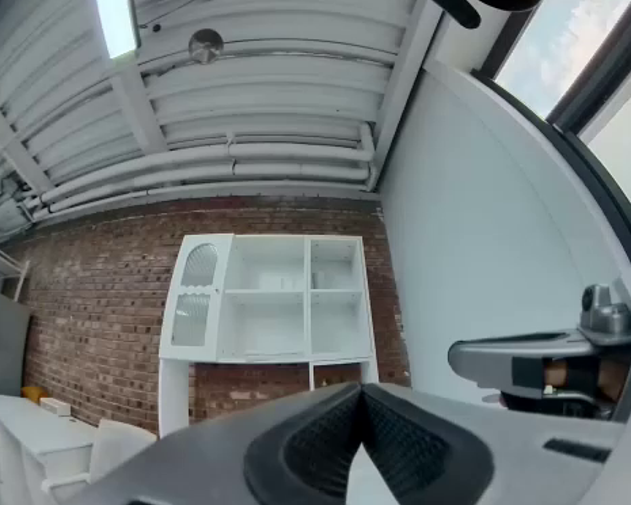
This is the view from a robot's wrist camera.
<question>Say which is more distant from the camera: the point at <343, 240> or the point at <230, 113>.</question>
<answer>point at <230, 113></answer>
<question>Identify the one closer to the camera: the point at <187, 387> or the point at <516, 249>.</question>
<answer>point at <516, 249></answer>
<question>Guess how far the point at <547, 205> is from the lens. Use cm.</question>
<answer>37.4</answer>
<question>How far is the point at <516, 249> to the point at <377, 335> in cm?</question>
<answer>92.0</answer>
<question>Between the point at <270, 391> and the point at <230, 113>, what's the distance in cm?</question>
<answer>190.6</answer>
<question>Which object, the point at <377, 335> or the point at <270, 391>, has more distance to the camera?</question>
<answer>point at <377, 335></answer>
